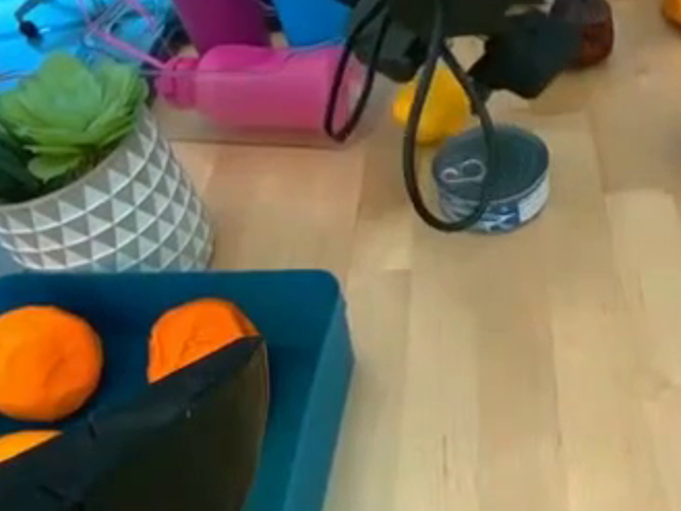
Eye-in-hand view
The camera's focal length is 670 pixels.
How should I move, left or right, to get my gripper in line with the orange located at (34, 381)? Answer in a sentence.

To reach the orange located at (34, 381), the hand has to go left.

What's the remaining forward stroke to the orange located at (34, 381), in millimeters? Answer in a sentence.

In the gripper's forward direction, the gap from the tips to the orange located at (34, 381) measures 261 millimeters.

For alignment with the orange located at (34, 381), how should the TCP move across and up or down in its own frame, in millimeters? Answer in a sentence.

To center the orange located at (34, 381) on the tool axis, the gripper moves 249 millimeters to the left and 162 millimeters down.

